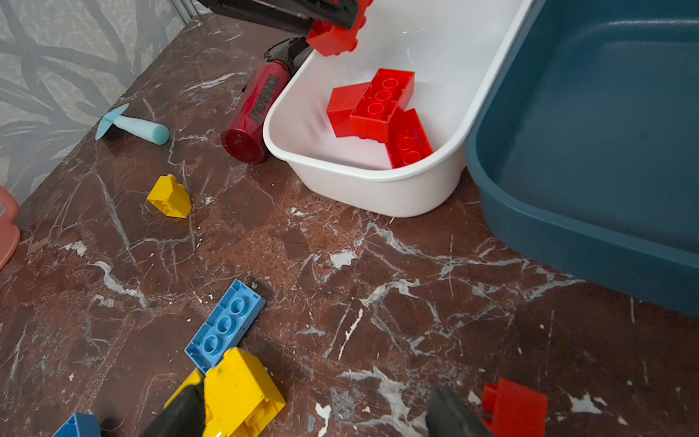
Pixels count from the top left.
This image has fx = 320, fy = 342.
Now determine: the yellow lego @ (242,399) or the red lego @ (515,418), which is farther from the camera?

The yellow lego

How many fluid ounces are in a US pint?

16 fluid ounces

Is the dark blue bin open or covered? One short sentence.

The dark blue bin is open.

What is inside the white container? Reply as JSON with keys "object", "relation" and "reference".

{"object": "red bricks", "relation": "in", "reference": "white container"}

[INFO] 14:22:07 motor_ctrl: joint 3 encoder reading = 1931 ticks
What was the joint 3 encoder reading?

1931 ticks

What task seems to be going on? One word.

Sorting

